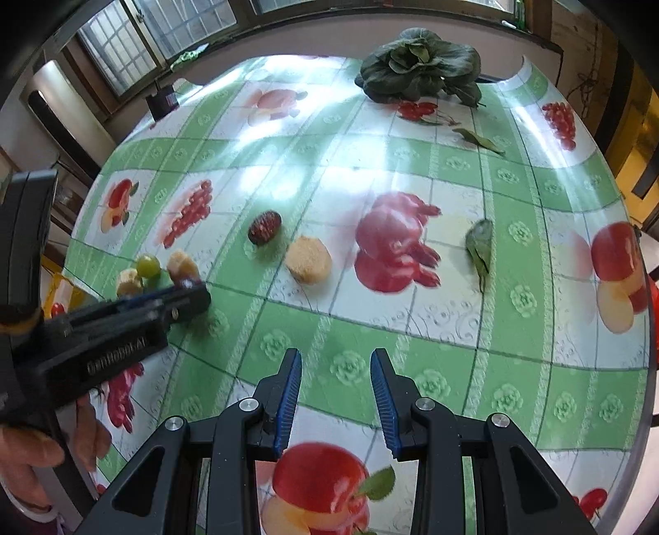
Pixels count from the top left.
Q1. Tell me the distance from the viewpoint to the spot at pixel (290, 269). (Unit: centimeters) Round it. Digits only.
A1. 17

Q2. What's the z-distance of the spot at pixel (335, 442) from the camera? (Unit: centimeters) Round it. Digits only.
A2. 13

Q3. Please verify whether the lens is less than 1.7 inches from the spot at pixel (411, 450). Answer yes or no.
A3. No

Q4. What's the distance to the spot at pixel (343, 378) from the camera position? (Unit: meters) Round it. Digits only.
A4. 0.14

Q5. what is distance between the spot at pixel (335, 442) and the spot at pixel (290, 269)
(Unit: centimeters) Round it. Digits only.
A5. 11

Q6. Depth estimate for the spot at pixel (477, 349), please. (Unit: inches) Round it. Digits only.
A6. 5

